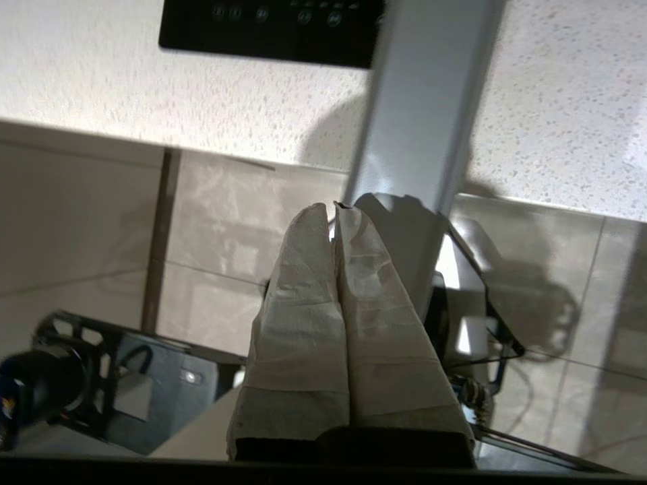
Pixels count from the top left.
Between point (215, 305) and point (566, 67), the nearer to the camera turns out to be point (566, 67).
As for point (588, 169) and point (255, 268), the farther away is point (255, 268).
Seen from the camera, point (273, 143) lies at a depth of 43.3 cm.
The z-distance from the camera to point (228, 85) is 44.1 cm.
Point (189, 74) sits 45.1 cm from the camera.
